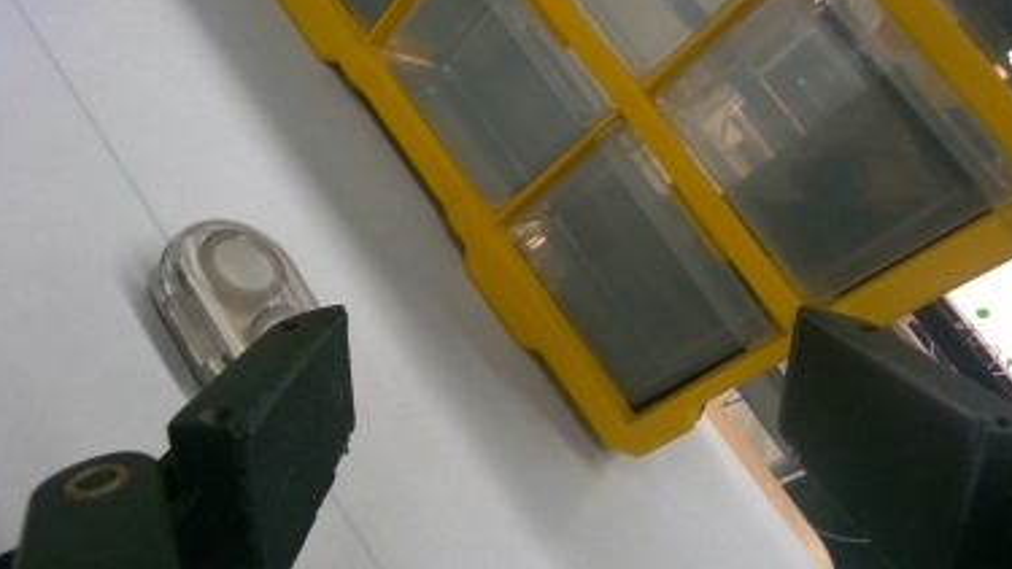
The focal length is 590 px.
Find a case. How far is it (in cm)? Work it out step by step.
Pixel: (219, 295)
Edge pixels: (168, 326), (278, 248)
Apparent size = √((278 − 168)² + (326 − 248)²) = 135 px
Physical size ≈ 4.2 cm
Distance from the camera = focal length × physical size / apparent size = 590 × 4.2 / 135 = 18.4 cm
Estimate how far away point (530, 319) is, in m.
0.29
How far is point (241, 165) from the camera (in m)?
0.23
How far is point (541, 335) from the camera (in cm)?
29.3
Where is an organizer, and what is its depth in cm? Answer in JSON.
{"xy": [592, 341], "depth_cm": 29.5}
